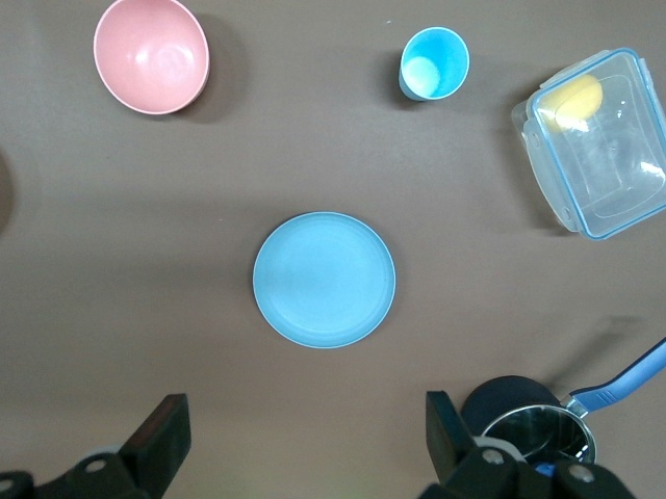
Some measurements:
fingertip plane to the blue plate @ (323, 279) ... 42.3 cm.
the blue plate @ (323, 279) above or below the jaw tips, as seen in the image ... Above.
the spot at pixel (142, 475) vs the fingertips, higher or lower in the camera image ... Lower.
